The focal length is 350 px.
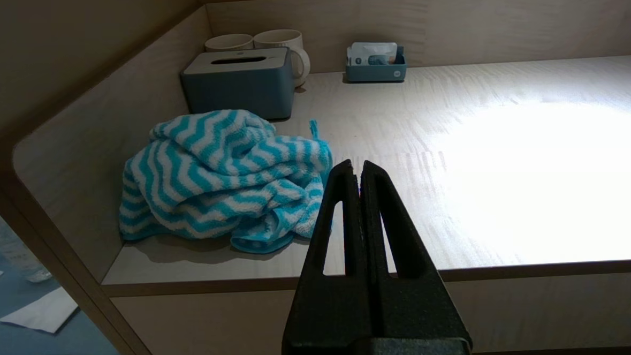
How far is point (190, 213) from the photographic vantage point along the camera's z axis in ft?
1.109

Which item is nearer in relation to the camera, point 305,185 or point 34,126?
point 34,126

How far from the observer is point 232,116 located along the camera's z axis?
0.346 meters

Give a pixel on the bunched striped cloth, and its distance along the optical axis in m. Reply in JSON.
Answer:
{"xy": [222, 175], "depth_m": 0.335}

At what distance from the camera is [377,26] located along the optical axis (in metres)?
0.686

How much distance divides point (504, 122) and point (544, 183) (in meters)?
0.154

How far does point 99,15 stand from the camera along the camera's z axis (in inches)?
15.00

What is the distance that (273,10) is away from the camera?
2.196 ft

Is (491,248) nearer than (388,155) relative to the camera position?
Yes

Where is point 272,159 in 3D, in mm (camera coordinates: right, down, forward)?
(-42, -18, 343)

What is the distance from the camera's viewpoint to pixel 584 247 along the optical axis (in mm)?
320

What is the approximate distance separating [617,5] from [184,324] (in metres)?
0.919

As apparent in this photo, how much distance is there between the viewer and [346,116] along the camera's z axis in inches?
22.72

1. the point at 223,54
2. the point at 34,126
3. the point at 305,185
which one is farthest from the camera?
the point at 223,54

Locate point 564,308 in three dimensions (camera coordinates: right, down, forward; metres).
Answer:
(0.262, 0.138, 0.350)

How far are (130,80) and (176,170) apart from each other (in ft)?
0.498

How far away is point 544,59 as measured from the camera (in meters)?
0.717

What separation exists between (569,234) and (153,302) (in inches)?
16.64
